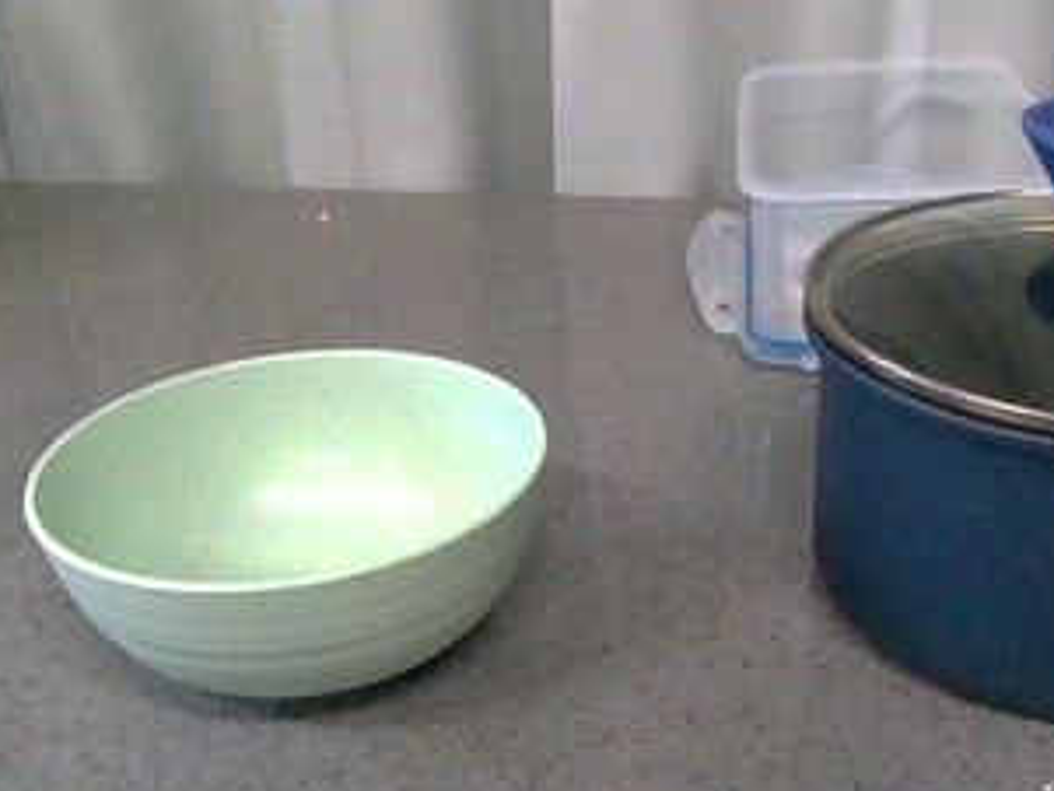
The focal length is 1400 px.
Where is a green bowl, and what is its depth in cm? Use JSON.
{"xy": [281, 526], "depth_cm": 42.3}
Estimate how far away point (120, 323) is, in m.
0.600
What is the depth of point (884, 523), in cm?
35.9
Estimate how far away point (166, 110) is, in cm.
75.7
